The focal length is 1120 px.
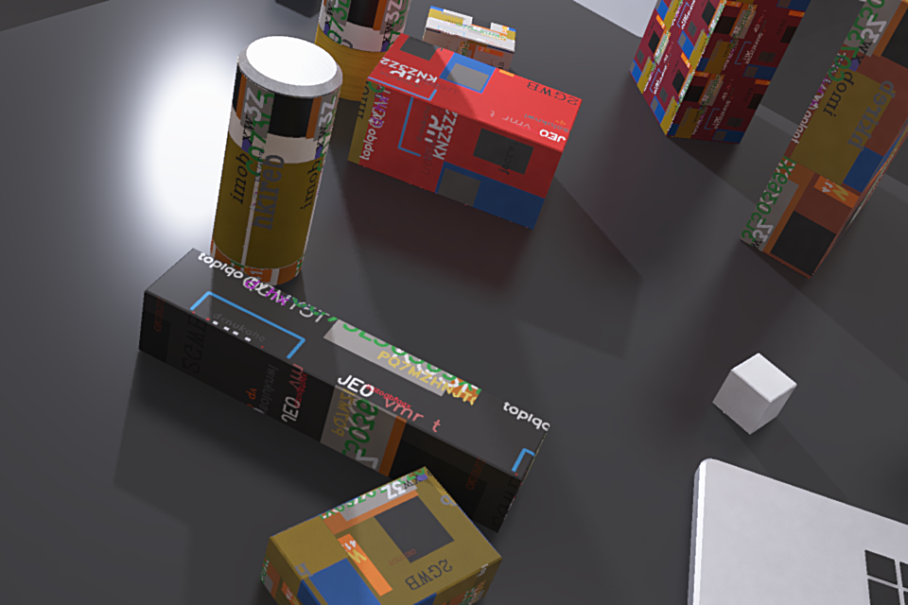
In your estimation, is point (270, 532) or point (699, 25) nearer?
point (270, 532)

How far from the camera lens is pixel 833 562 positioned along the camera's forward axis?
0.569 m

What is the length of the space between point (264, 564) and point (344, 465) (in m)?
0.081

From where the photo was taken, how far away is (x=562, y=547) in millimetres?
547

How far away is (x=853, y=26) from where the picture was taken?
689 mm

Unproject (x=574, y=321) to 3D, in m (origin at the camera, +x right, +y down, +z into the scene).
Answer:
(0.073, 0.012, 0.680)

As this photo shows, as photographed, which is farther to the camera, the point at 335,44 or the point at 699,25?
the point at 699,25

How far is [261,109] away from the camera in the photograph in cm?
55.2

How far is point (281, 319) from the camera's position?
1.821ft

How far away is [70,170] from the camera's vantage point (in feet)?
2.185

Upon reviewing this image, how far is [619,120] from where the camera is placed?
0.883 m

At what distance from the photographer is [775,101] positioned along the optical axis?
2.538 metres

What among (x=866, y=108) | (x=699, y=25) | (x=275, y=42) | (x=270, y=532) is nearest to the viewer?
(x=270, y=532)

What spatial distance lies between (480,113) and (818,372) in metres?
0.269

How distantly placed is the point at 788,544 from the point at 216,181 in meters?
0.395

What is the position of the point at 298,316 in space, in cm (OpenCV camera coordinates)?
(-7.8, 0.7, 56.0)

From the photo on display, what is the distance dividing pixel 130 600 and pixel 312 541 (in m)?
0.079

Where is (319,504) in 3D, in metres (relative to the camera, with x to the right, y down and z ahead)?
(-0.064, 0.096, 0.530)

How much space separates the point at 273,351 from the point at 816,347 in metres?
0.371

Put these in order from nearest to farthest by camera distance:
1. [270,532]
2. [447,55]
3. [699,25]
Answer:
[270,532] < [447,55] < [699,25]

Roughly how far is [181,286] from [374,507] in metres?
0.152

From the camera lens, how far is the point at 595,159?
82.9 cm

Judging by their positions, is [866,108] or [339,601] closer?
[339,601]
